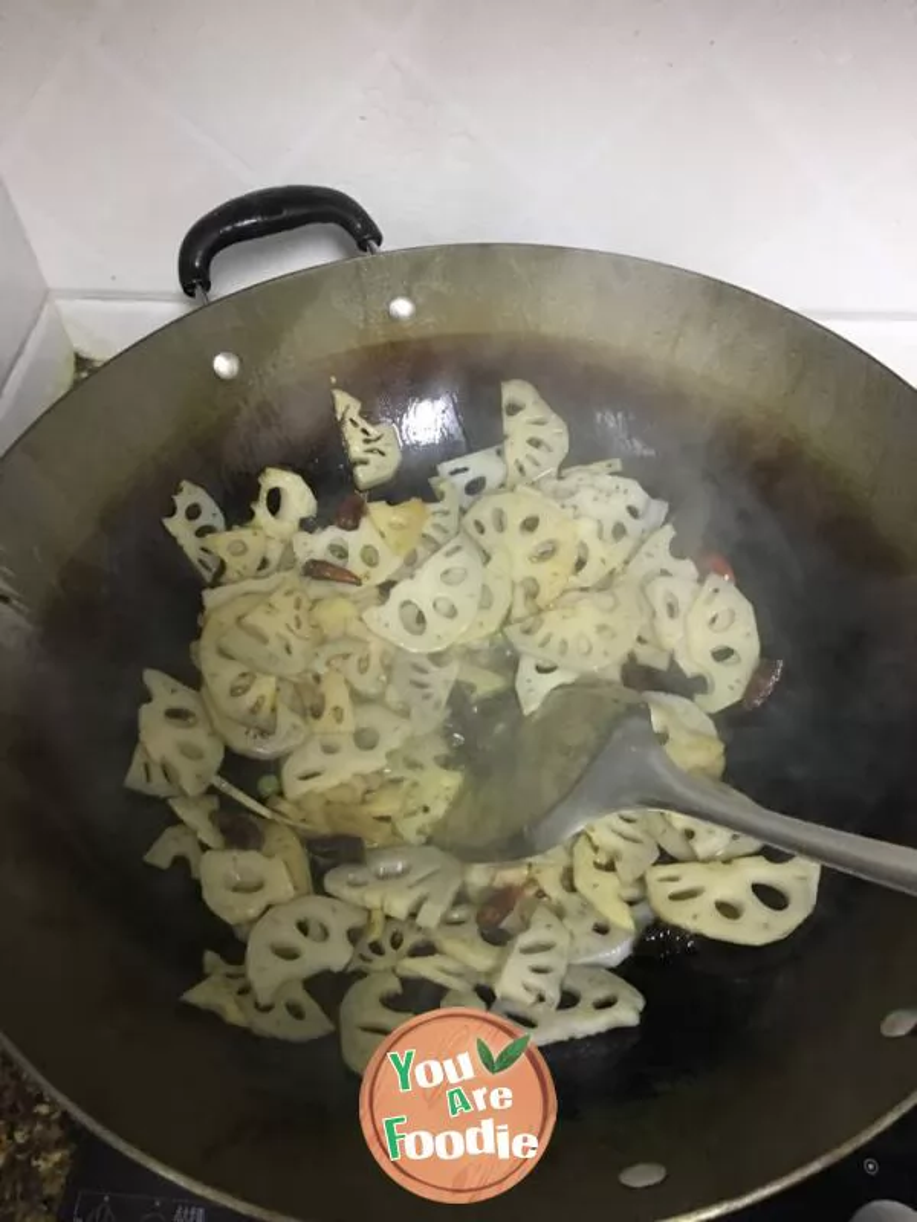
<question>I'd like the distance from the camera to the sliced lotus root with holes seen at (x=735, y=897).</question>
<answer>about 64.9 cm</answer>
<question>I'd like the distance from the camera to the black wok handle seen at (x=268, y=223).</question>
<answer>about 71.7 cm</answer>
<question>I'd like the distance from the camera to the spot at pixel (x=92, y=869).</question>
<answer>about 63.6 cm</answer>
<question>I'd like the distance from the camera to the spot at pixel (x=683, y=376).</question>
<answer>about 74.4 cm</answer>
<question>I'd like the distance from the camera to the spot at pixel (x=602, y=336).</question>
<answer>about 75.0 cm</answer>
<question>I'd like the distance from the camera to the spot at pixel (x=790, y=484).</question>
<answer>about 72.1 cm</answer>
